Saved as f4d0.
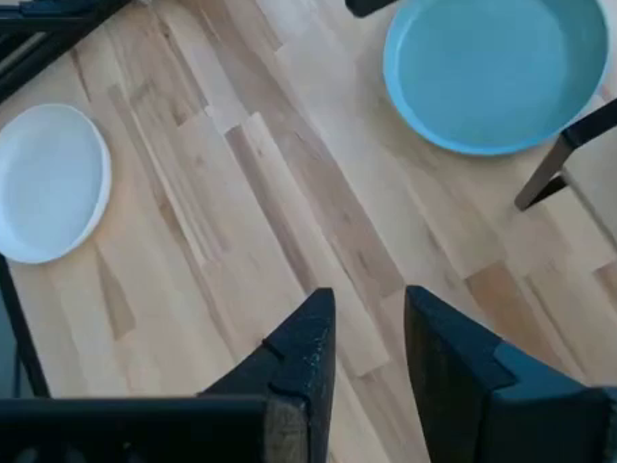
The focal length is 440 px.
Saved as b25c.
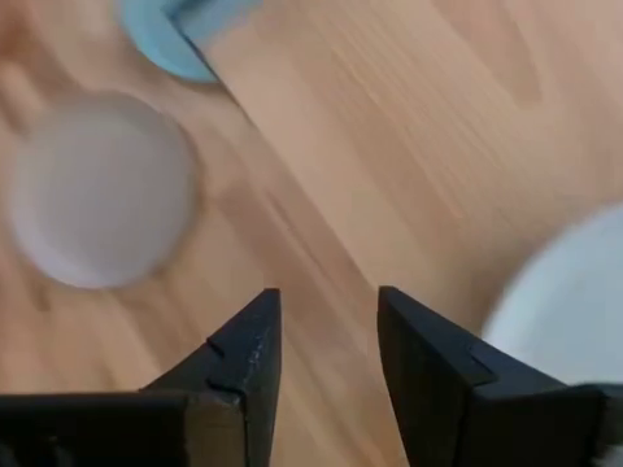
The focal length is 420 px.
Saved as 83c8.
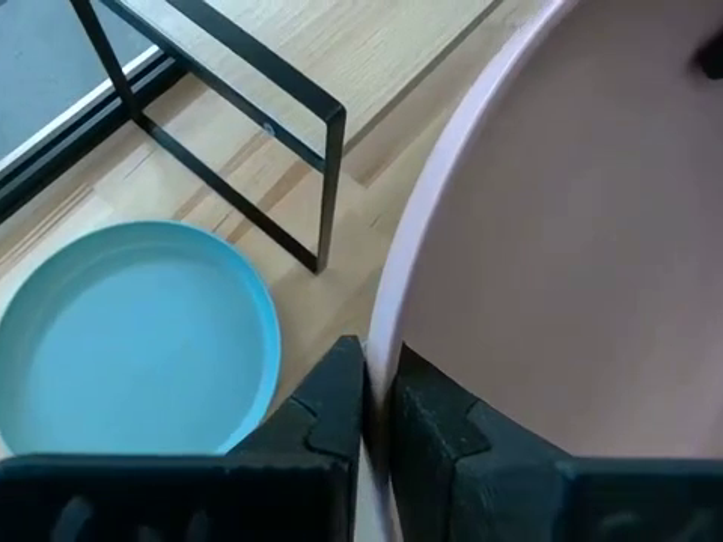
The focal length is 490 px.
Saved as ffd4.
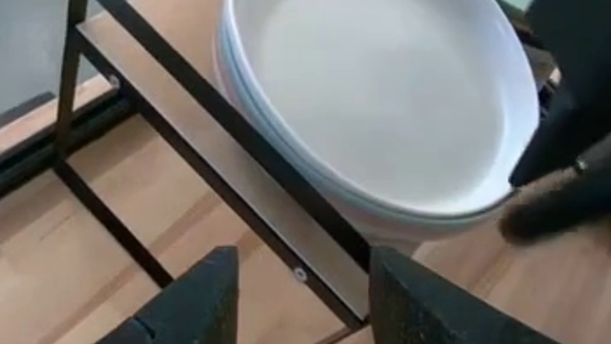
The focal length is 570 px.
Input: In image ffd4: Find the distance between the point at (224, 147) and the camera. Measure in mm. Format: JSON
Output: {"estimate_mm": 267}
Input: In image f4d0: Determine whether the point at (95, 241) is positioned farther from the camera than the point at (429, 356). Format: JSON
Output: {"estimate": true}
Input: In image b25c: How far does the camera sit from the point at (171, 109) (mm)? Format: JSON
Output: {"estimate_mm": 397}
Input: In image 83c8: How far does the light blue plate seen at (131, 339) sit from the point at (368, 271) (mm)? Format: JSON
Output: {"estimate_mm": 174}
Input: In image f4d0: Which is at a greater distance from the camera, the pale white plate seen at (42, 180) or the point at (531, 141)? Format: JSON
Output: {"estimate": "pale white plate seen at (42, 180)"}
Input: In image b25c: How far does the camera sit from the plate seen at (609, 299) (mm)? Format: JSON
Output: {"estimate_mm": 209}
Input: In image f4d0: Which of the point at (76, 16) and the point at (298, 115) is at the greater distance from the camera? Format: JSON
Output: {"estimate": "point at (76, 16)"}
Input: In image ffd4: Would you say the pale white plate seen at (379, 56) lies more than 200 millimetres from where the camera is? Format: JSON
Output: {"estimate": true}
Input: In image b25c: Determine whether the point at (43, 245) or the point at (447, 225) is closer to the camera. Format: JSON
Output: {"estimate": "point at (447, 225)"}
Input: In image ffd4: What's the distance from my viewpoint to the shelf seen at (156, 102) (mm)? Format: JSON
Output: {"estimate_mm": 267}
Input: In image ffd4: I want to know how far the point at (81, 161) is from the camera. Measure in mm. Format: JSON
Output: {"estimate_mm": 395}
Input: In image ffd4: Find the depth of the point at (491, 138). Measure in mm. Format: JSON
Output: {"estimate_mm": 313}
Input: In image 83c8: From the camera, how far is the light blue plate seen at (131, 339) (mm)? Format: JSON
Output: {"estimate_mm": 326}
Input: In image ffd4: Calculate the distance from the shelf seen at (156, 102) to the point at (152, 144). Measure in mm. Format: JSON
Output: {"estimate_mm": 167}
